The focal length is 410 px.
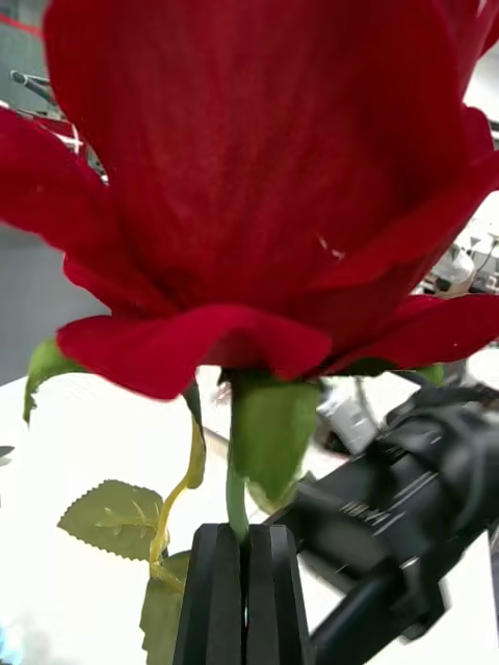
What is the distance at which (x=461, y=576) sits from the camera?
1.700ft

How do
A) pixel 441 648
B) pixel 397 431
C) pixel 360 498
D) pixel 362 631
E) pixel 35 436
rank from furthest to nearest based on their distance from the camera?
pixel 35 436 > pixel 441 648 > pixel 397 431 > pixel 360 498 > pixel 362 631

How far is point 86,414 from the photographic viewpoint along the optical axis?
61.7cm

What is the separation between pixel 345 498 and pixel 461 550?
7.9 cm

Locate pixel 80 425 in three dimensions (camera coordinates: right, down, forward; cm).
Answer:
(-24.2, 13.5, 59.0)

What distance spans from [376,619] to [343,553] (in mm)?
34

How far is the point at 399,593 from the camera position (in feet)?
0.681

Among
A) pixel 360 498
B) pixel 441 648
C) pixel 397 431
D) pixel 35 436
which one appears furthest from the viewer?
pixel 35 436

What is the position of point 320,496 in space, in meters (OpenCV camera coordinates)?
(0.046, 0.102, 0.253)

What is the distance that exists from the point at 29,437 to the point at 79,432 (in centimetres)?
6.4

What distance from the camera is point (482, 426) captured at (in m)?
0.275

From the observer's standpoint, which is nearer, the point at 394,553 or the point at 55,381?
the point at 394,553

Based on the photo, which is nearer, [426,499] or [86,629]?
[426,499]

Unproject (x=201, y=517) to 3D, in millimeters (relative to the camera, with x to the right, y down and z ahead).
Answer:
(-57, 229, 501)

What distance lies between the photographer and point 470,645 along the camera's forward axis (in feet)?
1.442

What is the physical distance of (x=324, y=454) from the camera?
25.95 inches

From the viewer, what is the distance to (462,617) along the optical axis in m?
0.466

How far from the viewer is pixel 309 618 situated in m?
0.422

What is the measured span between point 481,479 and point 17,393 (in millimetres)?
616

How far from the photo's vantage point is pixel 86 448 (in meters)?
0.555

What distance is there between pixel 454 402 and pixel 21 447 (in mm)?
511

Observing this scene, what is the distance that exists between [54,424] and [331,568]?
0.473m
